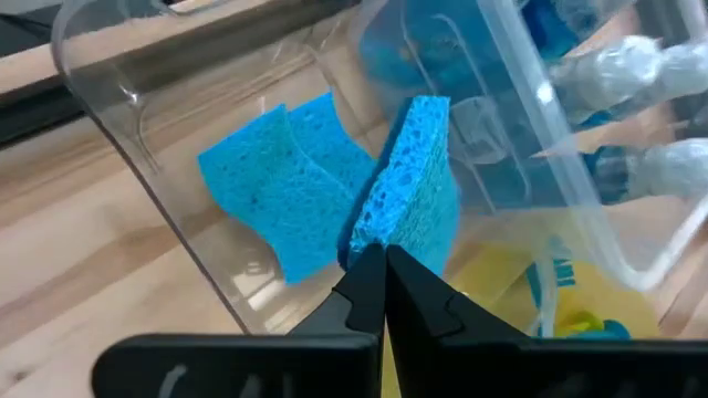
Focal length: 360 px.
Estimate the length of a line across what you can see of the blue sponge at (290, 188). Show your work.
True size ~ 9.6 cm
Endpoints: (244, 223), (353, 143)
Size in the image = sqrt((353 - 244)**2 + (223 - 143)**2) = 135 px
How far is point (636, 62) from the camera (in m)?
0.180
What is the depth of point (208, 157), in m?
0.221
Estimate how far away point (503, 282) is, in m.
0.345
